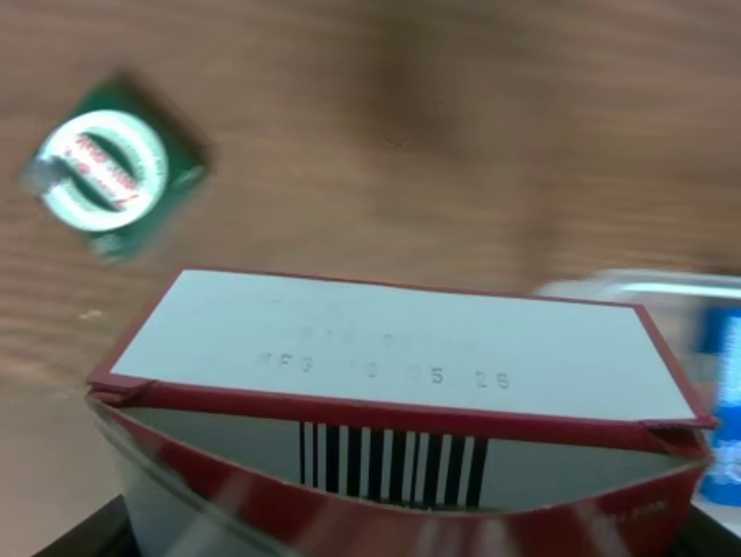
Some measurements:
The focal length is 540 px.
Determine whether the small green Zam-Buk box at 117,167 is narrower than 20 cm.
Yes.
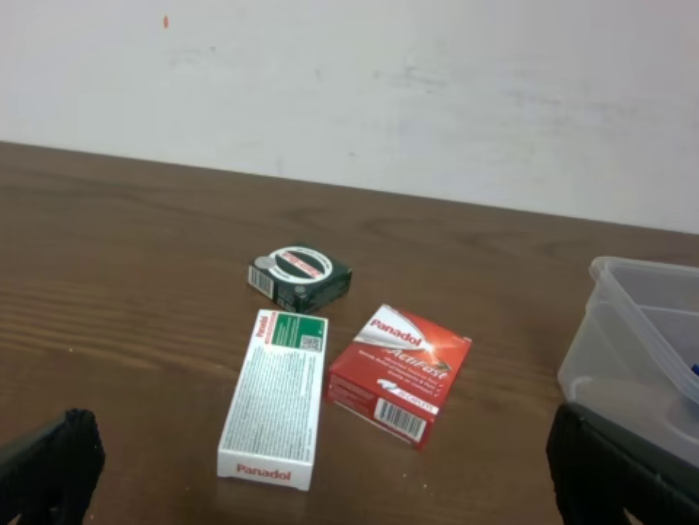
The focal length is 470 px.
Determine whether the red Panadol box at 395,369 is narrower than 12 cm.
Yes.
